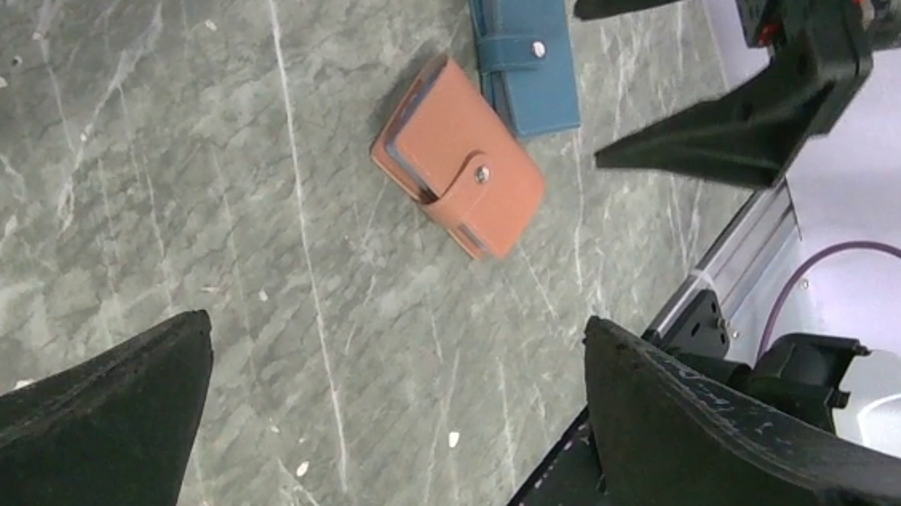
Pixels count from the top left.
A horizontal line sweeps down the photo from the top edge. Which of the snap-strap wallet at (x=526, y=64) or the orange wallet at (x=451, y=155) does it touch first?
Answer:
the snap-strap wallet
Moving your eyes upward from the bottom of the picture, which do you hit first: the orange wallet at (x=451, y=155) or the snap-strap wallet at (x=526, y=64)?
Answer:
the orange wallet
